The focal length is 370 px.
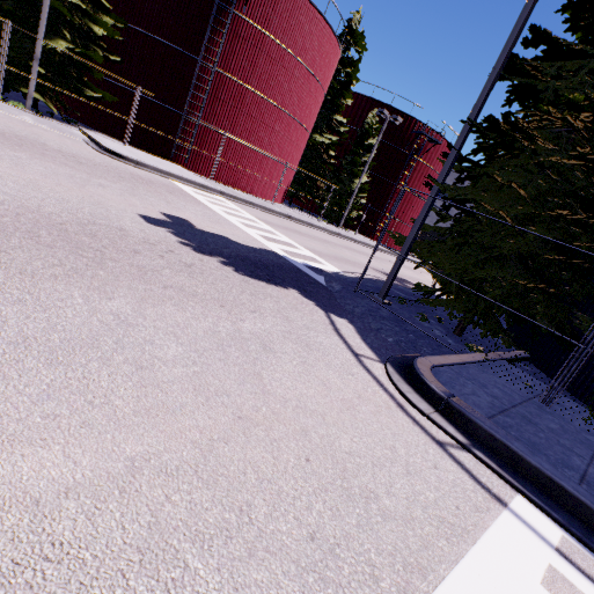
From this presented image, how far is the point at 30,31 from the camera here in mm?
17840

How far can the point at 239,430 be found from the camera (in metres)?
3.30

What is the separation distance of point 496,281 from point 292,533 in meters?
8.05

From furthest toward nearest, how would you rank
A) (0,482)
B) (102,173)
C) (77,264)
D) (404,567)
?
(102,173)
(77,264)
(404,567)
(0,482)

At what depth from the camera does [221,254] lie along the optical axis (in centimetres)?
884

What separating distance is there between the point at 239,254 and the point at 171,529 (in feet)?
25.5

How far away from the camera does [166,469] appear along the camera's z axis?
2.62 m

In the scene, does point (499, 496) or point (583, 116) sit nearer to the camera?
point (499, 496)

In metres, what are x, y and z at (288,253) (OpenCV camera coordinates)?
(-0.24, -1.46, 12.62)

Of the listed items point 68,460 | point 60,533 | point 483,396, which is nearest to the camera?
point 60,533

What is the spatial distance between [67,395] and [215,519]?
152 centimetres

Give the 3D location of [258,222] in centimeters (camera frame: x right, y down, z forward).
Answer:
(-162, -319, 1641)

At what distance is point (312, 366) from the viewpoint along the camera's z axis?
5127mm

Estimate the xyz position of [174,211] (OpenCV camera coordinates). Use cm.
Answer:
(-358, -249, 1121)

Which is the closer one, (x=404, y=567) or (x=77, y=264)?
(x=404, y=567)

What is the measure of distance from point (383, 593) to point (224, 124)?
25.9 metres

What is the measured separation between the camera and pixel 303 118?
28399 mm

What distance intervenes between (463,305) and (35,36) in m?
20.2

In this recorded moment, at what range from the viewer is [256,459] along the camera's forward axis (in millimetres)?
3050

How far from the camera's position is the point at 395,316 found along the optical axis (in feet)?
31.6

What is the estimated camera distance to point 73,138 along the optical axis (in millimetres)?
16930

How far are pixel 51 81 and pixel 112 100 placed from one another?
2.69 metres

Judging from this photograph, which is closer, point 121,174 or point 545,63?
point 545,63
